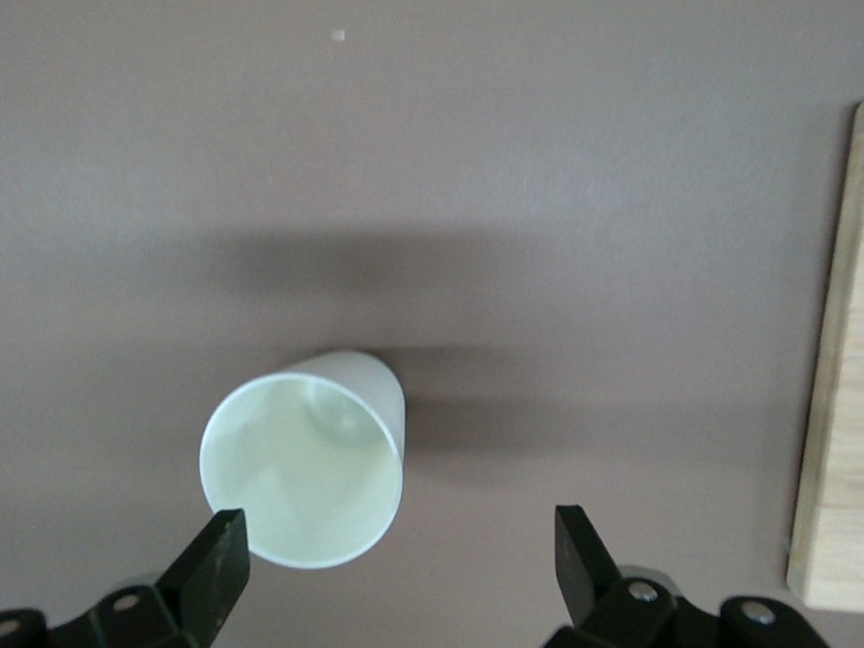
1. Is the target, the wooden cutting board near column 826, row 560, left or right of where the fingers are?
right
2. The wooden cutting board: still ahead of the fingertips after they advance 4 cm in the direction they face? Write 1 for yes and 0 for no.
1
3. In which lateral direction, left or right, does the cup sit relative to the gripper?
left
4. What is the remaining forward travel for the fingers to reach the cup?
approximately 9.1 cm
